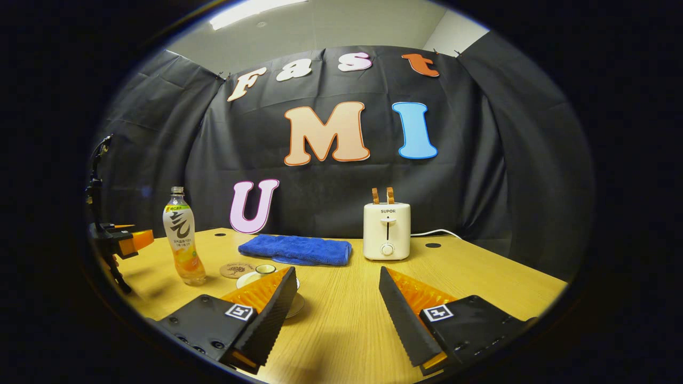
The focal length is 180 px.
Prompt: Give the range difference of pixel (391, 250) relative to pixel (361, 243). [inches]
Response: -9.0 inches

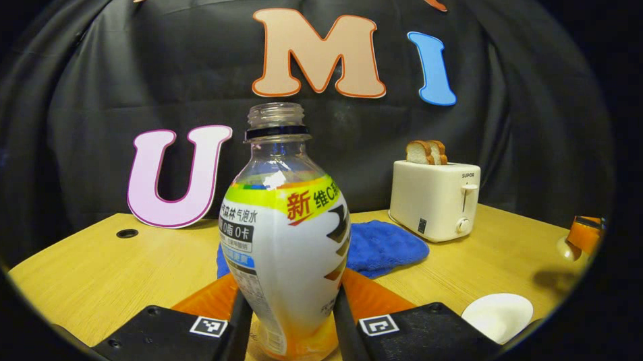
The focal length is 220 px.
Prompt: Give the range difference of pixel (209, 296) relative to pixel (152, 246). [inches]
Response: -9.2 inches

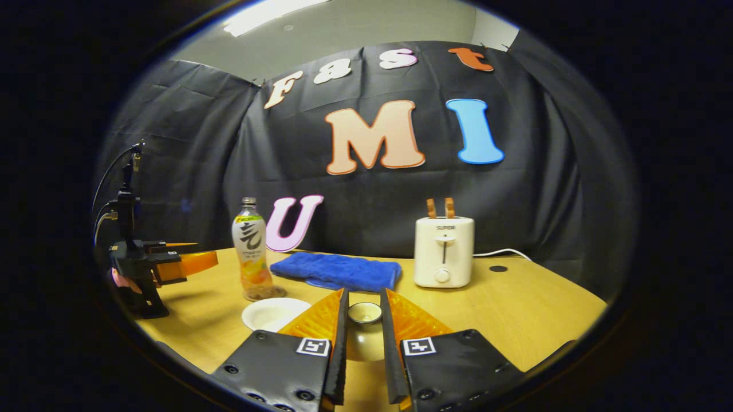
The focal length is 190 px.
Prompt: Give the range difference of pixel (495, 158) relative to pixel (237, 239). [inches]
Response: 10.7 inches

